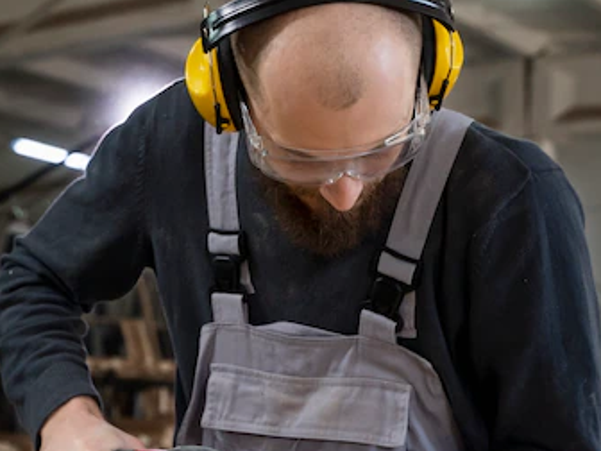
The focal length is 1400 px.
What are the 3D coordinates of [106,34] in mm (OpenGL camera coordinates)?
(-1045, 1023, -7610)

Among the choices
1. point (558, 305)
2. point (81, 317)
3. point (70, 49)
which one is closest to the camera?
point (558, 305)

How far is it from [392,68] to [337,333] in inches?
14.9

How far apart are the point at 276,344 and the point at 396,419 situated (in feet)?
0.59

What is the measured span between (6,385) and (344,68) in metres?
0.70

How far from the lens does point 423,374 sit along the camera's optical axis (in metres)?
1.70

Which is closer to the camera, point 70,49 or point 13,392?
point 13,392

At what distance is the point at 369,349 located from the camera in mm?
1699

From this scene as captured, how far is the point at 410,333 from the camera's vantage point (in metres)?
1.69

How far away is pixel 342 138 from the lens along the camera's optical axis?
1508 millimetres

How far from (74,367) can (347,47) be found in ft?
2.03

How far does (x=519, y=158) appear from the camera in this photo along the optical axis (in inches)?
67.6

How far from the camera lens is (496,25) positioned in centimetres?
950

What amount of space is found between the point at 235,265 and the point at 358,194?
24 centimetres

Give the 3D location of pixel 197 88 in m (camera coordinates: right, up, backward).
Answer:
(-0.12, 0.16, -1.68)

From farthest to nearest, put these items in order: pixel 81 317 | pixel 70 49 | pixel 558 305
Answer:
1. pixel 70 49
2. pixel 81 317
3. pixel 558 305

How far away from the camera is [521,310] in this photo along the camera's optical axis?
5.45 feet

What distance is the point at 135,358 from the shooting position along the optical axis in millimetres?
7885

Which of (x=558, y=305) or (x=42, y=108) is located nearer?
(x=558, y=305)

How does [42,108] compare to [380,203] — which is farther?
[42,108]

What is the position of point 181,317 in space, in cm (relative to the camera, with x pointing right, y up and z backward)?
(-16, -12, -189)

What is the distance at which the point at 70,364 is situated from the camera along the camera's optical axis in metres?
1.84

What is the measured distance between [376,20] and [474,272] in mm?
350
